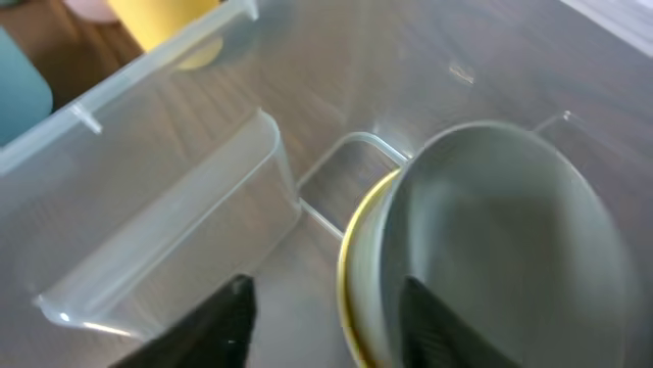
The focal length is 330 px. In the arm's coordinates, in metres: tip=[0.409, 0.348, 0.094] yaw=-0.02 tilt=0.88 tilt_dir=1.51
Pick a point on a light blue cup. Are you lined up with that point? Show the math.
Light blue cup: pixel (26, 93)
Going straight down, the gripper lands at: (313, 322)
Gap right in the image ≈ -0.169 m
Gap up in the image ≈ 0.117 m
Image right, in the arm's axes = (cos(yaw), sin(yaw)) = (cos(-0.02), sin(-0.02)) = (1.000, -0.020)
Image up, in the arm's axes = (-sin(yaw), cos(yaw)) = (0.020, 1.000)
Move = gap right × image right + gap up × image up = -0.169 × (1.000, -0.020) + 0.117 × (0.020, 1.000) = (-0.167, 0.120) m
Goal = tip + move = (0.409, 0.348) + (-0.167, 0.120) = (0.242, 0.468) m
Distance to move = √((-0.167)² + 0.120²) = 0.206 m
Lined up (within 0.02 m)? 0.206 ≥ 0.02, so no
